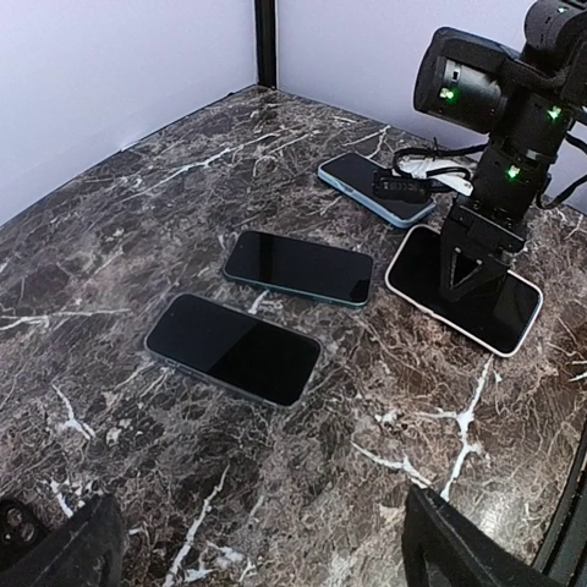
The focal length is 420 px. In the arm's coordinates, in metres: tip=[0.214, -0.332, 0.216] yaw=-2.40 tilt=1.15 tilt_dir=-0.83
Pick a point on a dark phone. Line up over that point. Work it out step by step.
Dark phone: at (319, 272)
Spot straight below the gripper: (268, 574)
Offset right in the image ~ 0.057 m
Offset up in the image ~ 0.274 m
Image right, in the arm's axes = (cos(yaw), sin(yaw)) = (cos(-2.40), sin(-2.40)) = (-0.737, -0.675)
Image up, in the arm's axes = (-sin(yaw), cos(yaw)) = (0.675, -0.737)
Move = offset right * image right + offset up * image up = 0.057 * (-0.737, -0.675) + 0.274 * (0.675, -0.737) = (0.143, -0.240) m
New position = tip + move = (0.214, -0.332) + (0.143, -0.240) = (0.357, -0.572) m
Length of the move = sqrt(0.143**2 + (-0.240)**2) = 0.279 m
Lined up already (within 0.02 m)? 0.279 >= 0.02, so no
